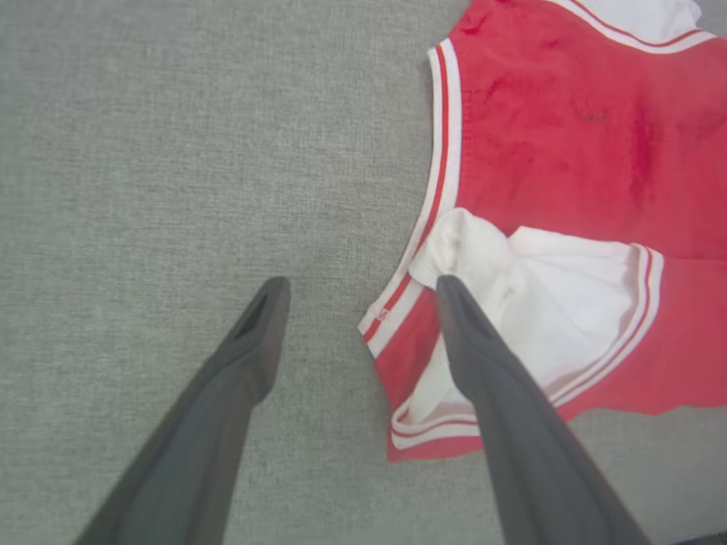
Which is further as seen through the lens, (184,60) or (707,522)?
(707,522)

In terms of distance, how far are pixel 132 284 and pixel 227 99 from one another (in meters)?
0.093

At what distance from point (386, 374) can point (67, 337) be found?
12.9 cm

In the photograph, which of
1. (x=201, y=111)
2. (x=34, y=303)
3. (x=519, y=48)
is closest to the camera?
(x=34, y=303)

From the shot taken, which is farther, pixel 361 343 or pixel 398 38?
pixel 398 38

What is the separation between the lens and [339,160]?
176 mm

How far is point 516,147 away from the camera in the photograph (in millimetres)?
186

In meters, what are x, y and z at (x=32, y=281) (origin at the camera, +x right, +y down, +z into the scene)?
(-0.132, 0.004, 0.148)

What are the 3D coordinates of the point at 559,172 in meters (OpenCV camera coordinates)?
(0.103, -0.053, 0.190)

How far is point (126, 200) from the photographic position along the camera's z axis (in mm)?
157

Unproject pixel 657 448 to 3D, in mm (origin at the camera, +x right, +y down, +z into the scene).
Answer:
(162, 98, 196)

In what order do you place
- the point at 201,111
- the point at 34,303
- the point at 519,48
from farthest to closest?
the point at 519,48, the point at 201,111, the point at 34,303

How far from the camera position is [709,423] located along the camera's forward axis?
204 mm

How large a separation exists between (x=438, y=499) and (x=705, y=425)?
0.553ft

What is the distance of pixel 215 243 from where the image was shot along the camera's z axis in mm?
160

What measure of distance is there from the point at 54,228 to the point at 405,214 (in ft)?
0.490

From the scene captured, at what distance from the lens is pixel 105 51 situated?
167 mm

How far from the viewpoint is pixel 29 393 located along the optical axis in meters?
0.143

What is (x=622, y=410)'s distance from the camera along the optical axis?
0.623 ft

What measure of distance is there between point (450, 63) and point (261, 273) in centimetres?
14.3

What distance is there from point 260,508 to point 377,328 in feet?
0.291

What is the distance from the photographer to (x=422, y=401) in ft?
0.474

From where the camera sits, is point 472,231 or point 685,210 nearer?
point 472,231
